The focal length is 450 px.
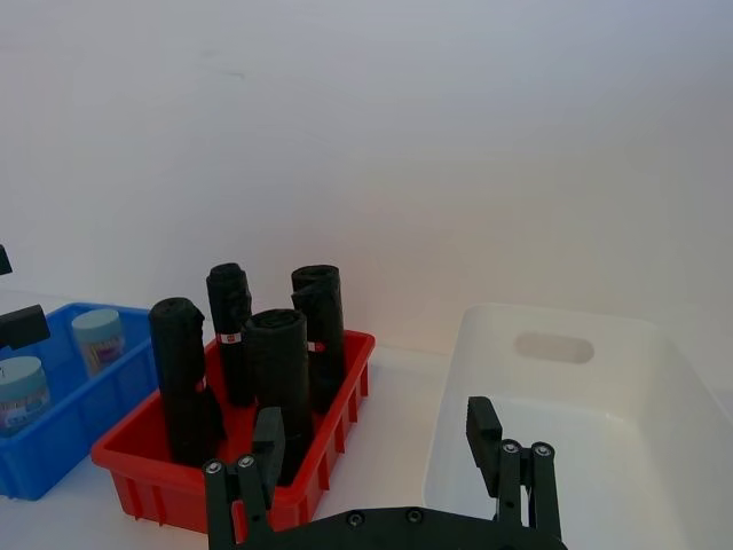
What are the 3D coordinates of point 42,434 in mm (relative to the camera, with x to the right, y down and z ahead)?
(-276, 137, 383)

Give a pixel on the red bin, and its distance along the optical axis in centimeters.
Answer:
[173, 487], 32.3 centimeters

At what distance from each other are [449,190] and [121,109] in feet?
1.474

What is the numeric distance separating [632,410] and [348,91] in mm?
458

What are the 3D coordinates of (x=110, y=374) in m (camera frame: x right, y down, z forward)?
(-0.256, 0.099, 0.452)

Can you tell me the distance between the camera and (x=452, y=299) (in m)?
0.580

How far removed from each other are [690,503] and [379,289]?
1.248 ft

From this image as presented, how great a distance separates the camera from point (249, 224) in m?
0.618

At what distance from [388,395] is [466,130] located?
314 mm

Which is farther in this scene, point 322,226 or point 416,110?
point 322,226

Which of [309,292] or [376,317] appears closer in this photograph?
[309,292]

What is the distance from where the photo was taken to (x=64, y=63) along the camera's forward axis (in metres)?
0.596

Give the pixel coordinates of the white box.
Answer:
(458, 435)

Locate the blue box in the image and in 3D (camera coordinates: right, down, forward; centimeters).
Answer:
(69, 440), at (-27.3, 15.2, 41.2)

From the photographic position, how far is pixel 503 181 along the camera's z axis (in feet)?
1.663

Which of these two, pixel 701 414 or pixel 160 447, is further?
pixel 160 447

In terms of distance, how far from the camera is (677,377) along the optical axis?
38.7 cm

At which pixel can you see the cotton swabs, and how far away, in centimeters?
[97, 335], 51.3 centimeters

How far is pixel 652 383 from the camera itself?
1.414 feet

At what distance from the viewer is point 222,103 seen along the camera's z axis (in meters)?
0.561

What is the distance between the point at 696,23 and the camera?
40.8 centimetres
